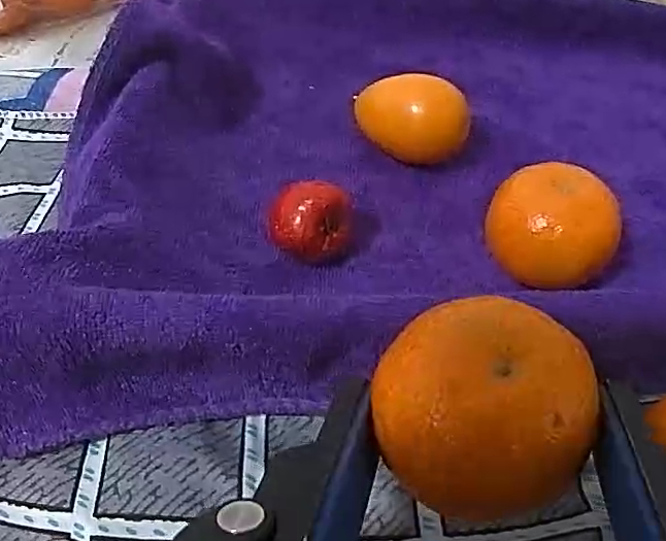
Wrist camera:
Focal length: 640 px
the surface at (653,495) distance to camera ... 7.6 cm.
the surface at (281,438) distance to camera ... 15.5 cm.
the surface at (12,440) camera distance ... 14.4 cm.
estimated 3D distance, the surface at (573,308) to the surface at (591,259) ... 3.8 cm.
